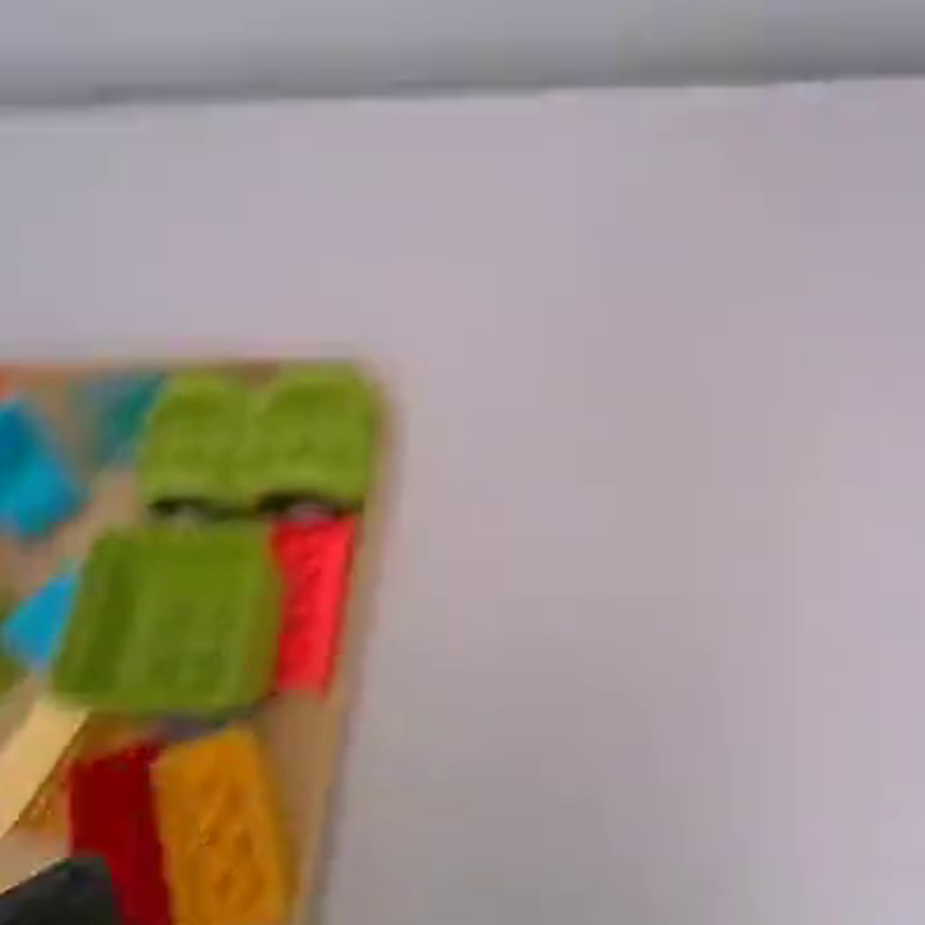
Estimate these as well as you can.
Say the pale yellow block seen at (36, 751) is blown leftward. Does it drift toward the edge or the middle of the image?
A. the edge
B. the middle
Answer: A.
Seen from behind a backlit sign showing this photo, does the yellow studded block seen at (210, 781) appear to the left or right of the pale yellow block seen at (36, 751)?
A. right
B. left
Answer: B.
